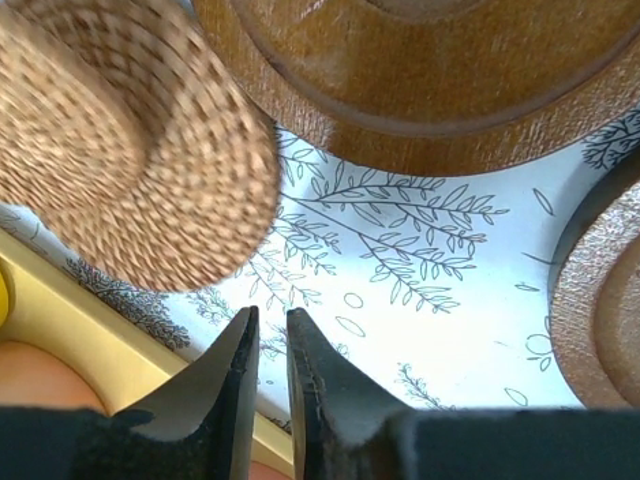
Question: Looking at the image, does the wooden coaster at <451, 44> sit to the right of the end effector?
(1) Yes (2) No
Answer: (1)

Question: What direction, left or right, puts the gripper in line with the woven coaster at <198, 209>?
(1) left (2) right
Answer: (1)

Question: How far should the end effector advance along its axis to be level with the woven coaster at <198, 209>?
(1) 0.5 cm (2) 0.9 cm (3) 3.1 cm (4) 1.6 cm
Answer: (3)

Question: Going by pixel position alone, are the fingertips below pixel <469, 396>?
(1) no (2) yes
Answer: (1)

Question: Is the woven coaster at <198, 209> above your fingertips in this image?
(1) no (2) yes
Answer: (2)

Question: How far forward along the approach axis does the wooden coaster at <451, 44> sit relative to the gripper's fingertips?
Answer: 2.2 cm

